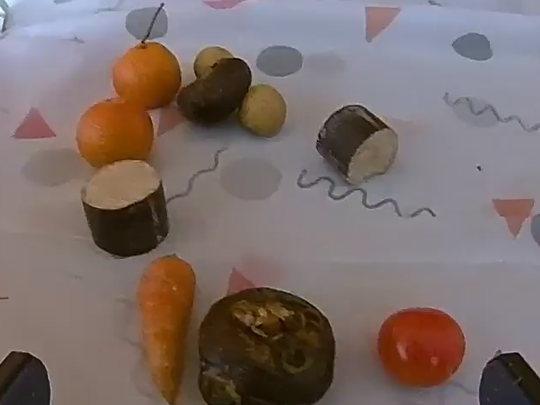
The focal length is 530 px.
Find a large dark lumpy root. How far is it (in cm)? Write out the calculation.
Location: (264, 349)
Edge pixels: (198, 351), (335, 351)
Apparent span = 335 − 198 = 137 px
Actual span ≈ 4.5 cm
Depth = focal length × actual span / apparent span = 530 × 4.5 / 137 = 17.4 cm
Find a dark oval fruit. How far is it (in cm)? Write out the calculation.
Location: (213, 91)
Edge pixels: (188, 121), (246, 63)
Apparent span = √((246 − 188)² + (121 − 63)²) = 82 px
Actual span ≈ 4.4 cm
Depth = focal length × actual span / apparent span = 530 × 4.4 / 82 = 28.4 cm
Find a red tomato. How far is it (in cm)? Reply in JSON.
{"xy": [420, 344], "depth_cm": 16.8}
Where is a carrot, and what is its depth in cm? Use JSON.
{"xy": [166, 321], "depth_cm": 18.0}
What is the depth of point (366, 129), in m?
0.241
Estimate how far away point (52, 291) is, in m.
0.202
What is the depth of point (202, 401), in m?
0.169
